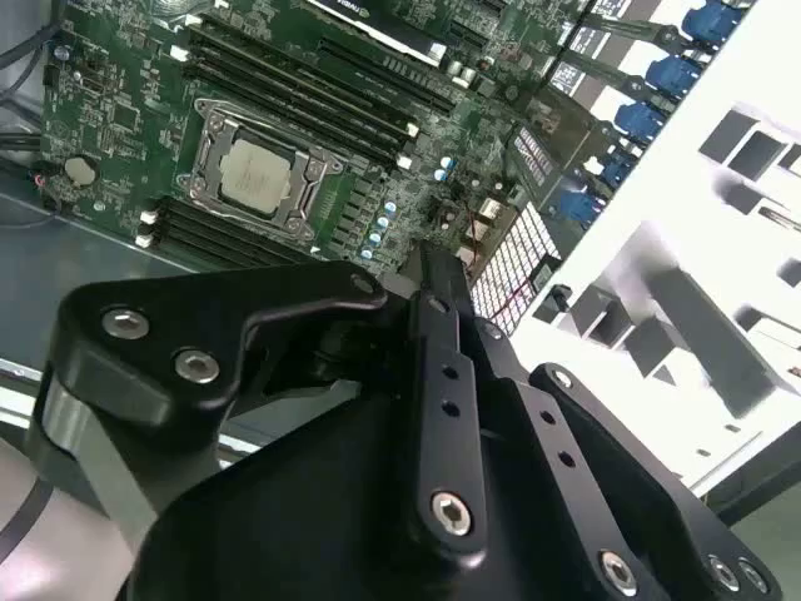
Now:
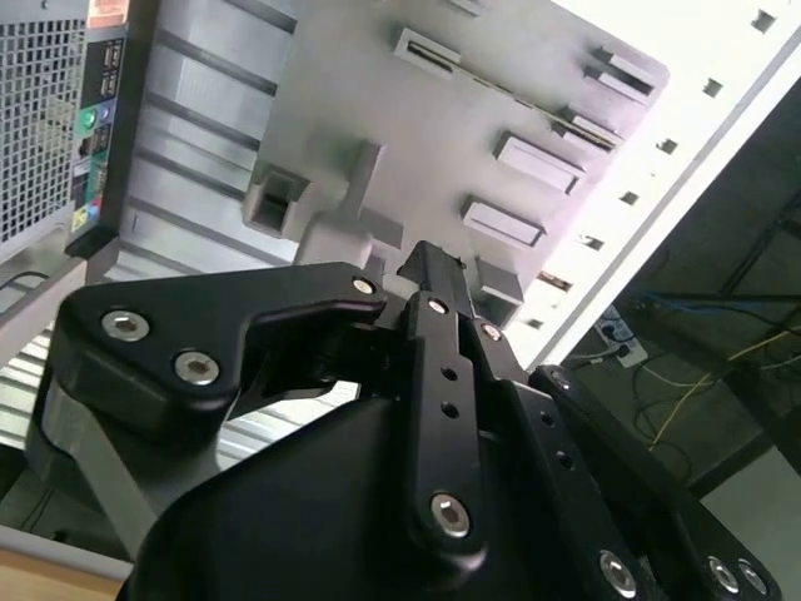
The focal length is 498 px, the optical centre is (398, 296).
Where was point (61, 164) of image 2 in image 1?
hidden
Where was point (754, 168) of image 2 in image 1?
out of view
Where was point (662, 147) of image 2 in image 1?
out of view
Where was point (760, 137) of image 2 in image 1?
out of view
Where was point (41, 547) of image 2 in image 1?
hidden
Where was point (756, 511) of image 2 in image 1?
out of view
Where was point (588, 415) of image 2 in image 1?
on the gripper
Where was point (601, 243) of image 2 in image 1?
out of view
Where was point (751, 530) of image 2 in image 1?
out of view
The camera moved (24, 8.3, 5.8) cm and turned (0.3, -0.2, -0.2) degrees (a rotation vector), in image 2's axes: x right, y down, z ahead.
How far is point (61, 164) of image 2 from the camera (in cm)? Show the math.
In image 1: hidden, so can't triangulate
Estimated depth ≈ 27.8 cm
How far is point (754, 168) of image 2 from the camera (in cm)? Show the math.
In image 1: out of view, so can't triangulate
Estimated depth ≈ 111.0 cm
